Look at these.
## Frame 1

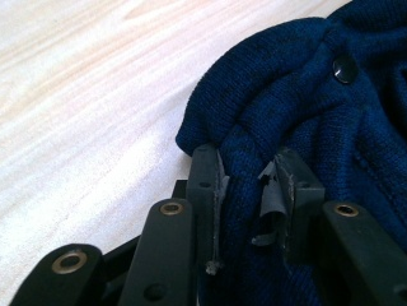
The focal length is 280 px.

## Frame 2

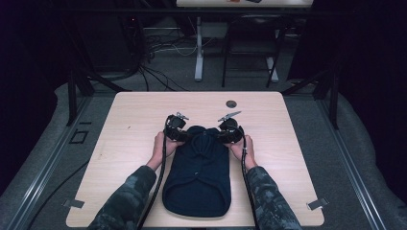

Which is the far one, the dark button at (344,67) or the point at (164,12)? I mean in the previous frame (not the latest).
The point at (164,12).

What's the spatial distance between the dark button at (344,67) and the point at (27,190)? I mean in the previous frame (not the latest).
Approximately 0.133 meters.

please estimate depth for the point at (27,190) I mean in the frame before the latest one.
That's 0.117 meters.

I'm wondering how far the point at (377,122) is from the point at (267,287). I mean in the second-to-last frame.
The distance is about 0.065 meters.

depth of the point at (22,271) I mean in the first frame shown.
I'd estimate 0.107 meters.

